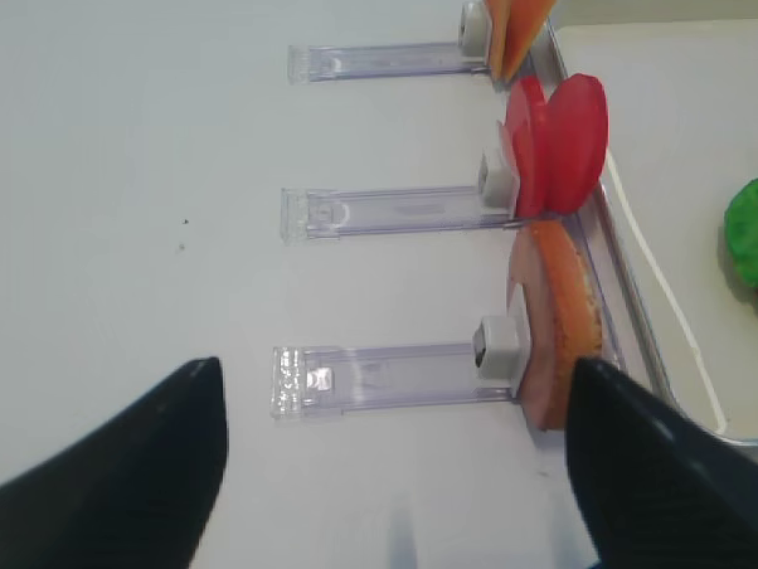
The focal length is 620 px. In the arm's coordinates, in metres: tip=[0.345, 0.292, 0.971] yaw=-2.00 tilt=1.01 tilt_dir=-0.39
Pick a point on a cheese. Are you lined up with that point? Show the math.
Cheese: pixel (518, 9)
Where the gripper would land if lowered vertically: (414, 558)
Error right in the image ≈ 0.082 m
Error up in the image ≈ 0.328 m
Image right, in the arm's axes = (cos(yaw), sin(yaw)) = (cos(-2.00), sin(-2.00)) = (-0.416, -0.909)
Image up, in the arm's axes = (-sin(yaw), cos(yaw)) = (0.909, -0.416)
Move = error right × image right + error up × image up = 0.082 × (-0.416, -0.909) + 0.328 × (0.909, -0.416) = (0.264, -0.211) m
Goal = tip + move = (0.345, 0.292) + (0.264, -0.211) = (0.609, 0.081) m
Length of the move = √(0.264² + (-0.211)²) = 0.338 m
Lined up (within 0.02 m)? 0.338 ≥ 0.02, so no
